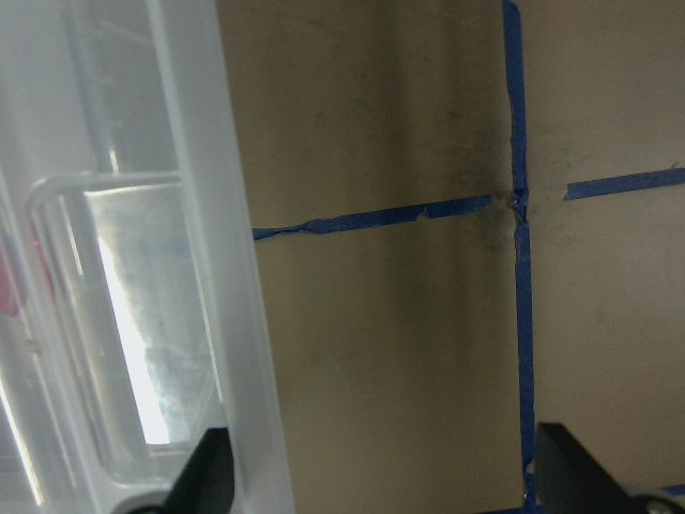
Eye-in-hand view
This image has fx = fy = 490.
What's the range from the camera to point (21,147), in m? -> 0.283 m.
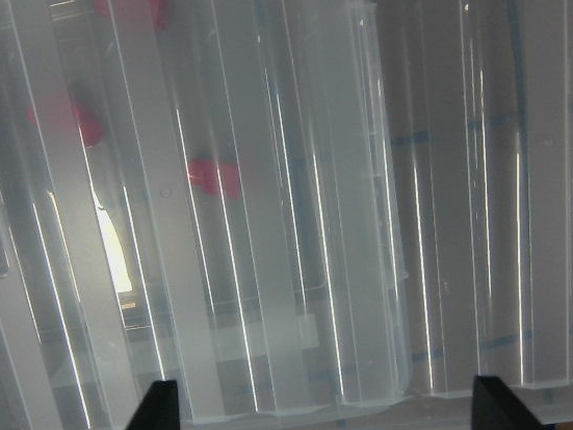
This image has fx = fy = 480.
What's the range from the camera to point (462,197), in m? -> 0.496 m.
